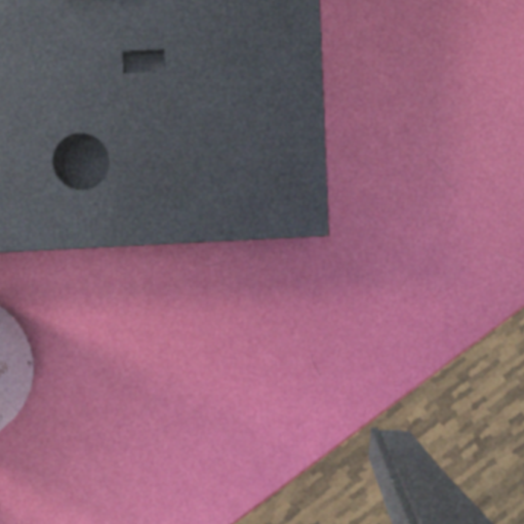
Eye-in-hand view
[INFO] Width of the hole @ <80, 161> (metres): 0.022
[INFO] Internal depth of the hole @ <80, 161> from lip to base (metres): 0.020
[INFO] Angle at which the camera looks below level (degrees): 86
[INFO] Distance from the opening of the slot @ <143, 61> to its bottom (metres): 0.007
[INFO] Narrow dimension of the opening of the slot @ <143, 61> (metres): 0.008
